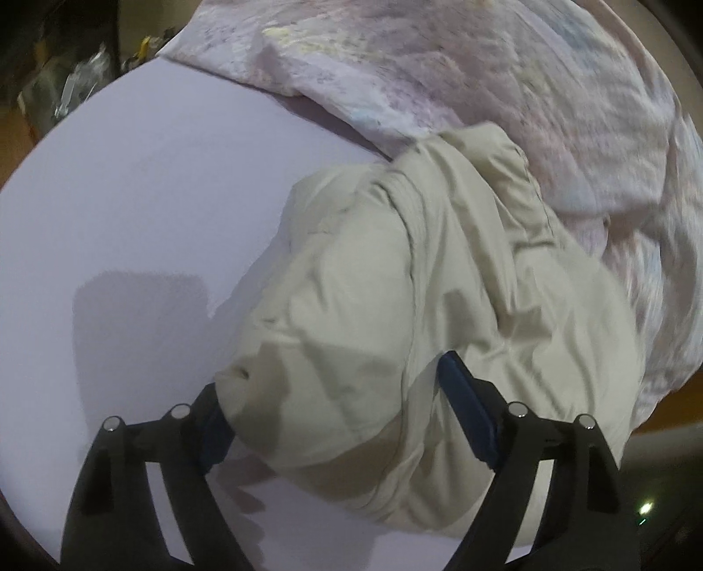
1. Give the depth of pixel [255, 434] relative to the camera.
approx. 6.8 centimetres
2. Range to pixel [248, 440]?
approx. 6.9 centimetres
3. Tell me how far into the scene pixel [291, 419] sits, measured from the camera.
approx. 7.0 centimetres
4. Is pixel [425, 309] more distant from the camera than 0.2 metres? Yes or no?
no
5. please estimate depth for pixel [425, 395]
approx. 9.5 centimetres
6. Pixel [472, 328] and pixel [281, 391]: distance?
approx. 8.2 centimetres
